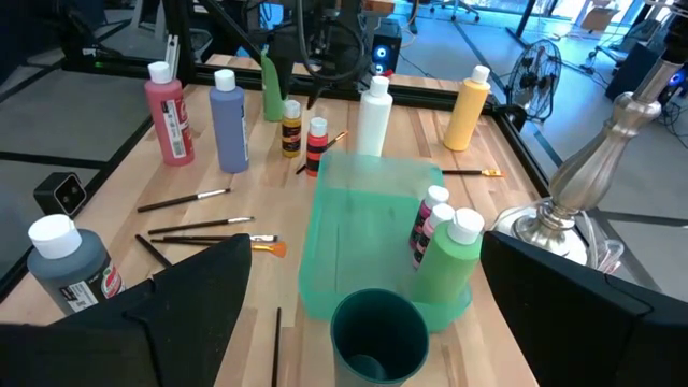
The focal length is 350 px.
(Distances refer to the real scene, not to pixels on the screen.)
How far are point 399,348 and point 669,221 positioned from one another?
2489 mm

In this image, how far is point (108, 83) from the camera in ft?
8.33

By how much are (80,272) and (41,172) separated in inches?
79.01

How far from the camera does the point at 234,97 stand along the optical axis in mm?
494

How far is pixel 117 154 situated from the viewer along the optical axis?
585 millimetres

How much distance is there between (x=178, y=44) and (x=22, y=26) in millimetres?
2935

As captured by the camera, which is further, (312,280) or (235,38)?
(235,38)

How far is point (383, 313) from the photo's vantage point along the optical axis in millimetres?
328

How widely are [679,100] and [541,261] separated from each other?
435.8 cm

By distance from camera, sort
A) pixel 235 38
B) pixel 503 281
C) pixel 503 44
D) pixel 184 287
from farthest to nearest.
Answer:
pixel 503 44
pixel 235 38
pixel 503 281
pixel 184 287

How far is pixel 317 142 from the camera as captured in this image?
549 millimetres

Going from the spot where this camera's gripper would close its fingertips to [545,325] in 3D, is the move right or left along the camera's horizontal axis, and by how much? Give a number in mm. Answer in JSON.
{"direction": "right", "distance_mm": 36}

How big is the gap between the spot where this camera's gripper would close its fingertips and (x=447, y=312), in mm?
292

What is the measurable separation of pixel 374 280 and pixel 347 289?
3.9 centimetres

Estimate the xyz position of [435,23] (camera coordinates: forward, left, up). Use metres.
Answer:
(4.460, -1.217, 2.170)

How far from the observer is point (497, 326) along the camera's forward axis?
0.42m

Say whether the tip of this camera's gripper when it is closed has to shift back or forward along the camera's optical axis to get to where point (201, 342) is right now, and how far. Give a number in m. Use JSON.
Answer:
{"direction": "back", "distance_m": 0.034}

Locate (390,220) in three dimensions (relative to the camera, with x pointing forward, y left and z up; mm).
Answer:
(535, -75, -46)

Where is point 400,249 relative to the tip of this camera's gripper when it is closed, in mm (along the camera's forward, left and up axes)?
(385, -73, -65)

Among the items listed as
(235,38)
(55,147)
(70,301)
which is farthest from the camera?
(55,147)

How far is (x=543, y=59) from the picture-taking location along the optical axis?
94.27 inches

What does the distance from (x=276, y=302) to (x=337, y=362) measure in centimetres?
15.3

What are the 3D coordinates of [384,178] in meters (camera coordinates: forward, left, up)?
(0.564, -0.069, 0.020)

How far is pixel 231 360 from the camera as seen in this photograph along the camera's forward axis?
0.36m

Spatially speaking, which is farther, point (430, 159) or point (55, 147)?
point (55, 147)

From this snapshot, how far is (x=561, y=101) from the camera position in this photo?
3.13 metres

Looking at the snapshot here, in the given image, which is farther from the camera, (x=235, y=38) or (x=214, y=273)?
(x=235, y=38)
